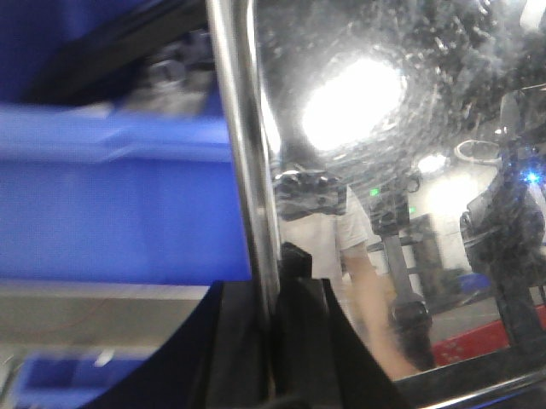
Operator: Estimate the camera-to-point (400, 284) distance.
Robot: 16.5 cm from the camera.
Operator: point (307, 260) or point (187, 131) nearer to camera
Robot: Point (307, 260) is nearer the lens.
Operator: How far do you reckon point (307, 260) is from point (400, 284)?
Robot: Somewhere around 6.2 cm.
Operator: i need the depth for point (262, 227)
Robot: I'd estimate 11.5 cm.
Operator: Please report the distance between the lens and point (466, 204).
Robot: Estimated at 16.2 cm.
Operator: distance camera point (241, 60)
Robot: Close to 11.6 cm.
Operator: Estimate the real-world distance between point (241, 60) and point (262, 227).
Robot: Roughly 4.6 cm in a straight line.
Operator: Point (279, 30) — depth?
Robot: Maybe 12.1 cm.
